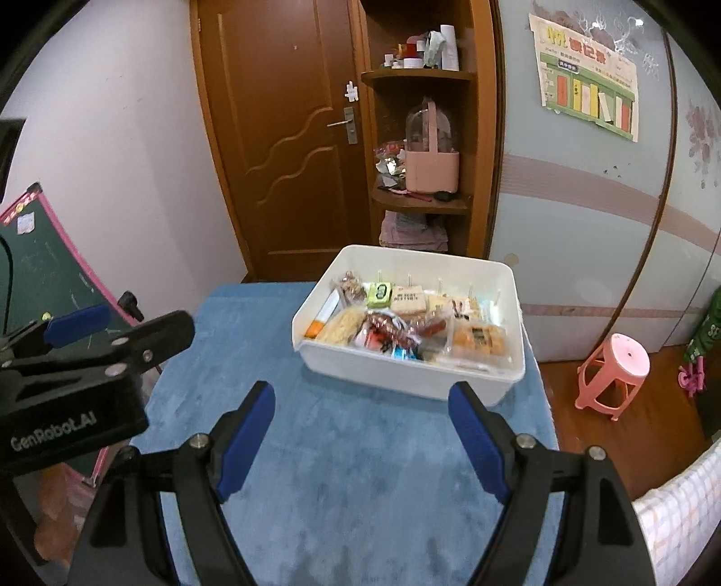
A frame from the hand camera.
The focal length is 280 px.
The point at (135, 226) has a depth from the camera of 31 inches.
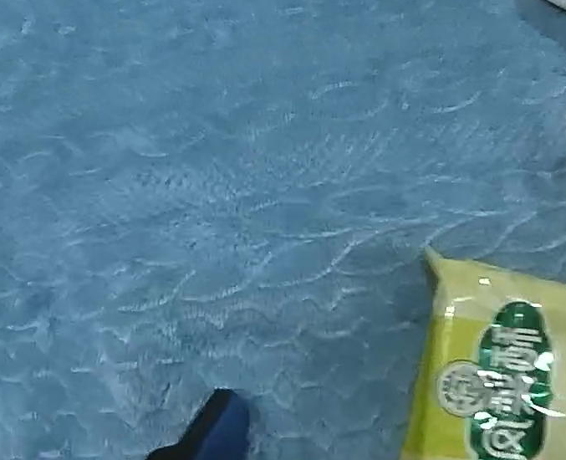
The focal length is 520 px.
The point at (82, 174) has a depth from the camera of 6 inches.
